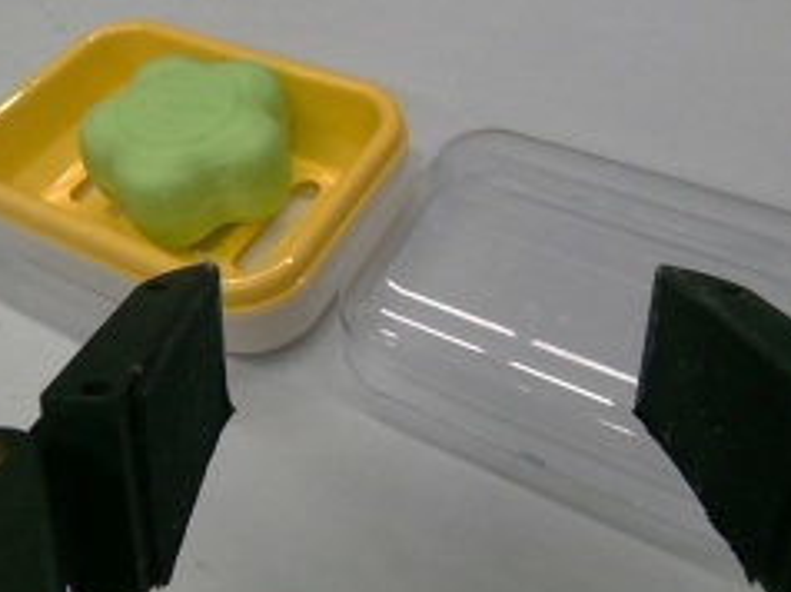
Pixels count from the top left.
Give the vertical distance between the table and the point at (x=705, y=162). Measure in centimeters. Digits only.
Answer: 0.0
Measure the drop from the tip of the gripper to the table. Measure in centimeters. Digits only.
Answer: 8.8
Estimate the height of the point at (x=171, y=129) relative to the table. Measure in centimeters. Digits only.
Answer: 4.6
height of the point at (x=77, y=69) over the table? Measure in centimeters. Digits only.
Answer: 2.9
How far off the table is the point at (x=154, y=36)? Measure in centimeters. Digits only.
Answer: 3.1
